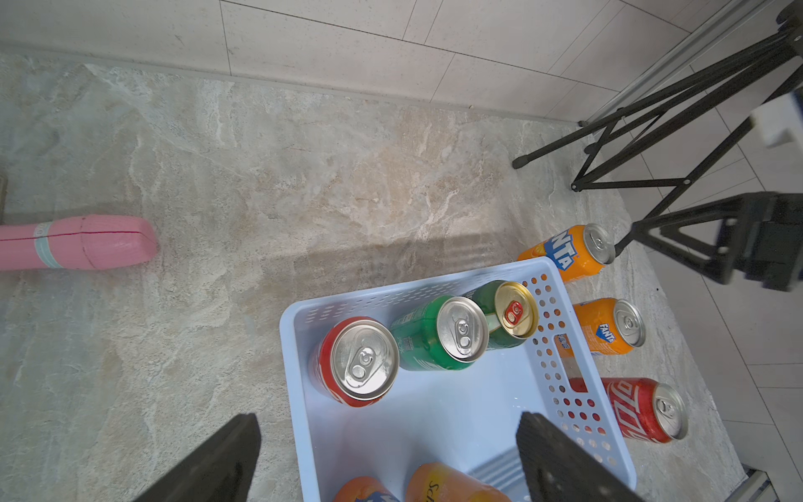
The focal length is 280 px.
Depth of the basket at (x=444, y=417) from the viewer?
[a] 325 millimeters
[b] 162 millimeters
[a]
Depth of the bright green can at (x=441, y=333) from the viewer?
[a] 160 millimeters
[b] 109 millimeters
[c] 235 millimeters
[c]
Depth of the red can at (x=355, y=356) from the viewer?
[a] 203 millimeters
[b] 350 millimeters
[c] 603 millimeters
[a]
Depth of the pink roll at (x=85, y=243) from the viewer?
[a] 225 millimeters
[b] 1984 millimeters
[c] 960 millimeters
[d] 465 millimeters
[a]
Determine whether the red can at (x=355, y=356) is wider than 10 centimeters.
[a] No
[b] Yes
[a]
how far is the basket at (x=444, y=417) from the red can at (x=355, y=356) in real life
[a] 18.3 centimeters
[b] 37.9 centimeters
[a]
